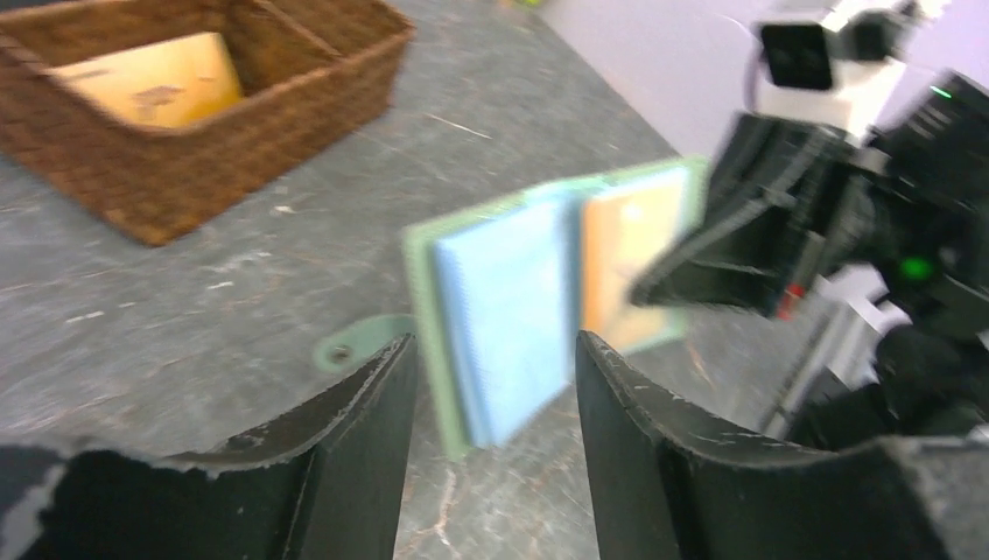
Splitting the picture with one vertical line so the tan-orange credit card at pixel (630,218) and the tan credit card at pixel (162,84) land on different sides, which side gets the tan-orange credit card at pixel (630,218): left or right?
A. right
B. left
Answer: A
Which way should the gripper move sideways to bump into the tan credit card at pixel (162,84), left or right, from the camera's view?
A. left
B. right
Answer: A
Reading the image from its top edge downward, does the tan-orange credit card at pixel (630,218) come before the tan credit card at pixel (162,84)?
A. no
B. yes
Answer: A
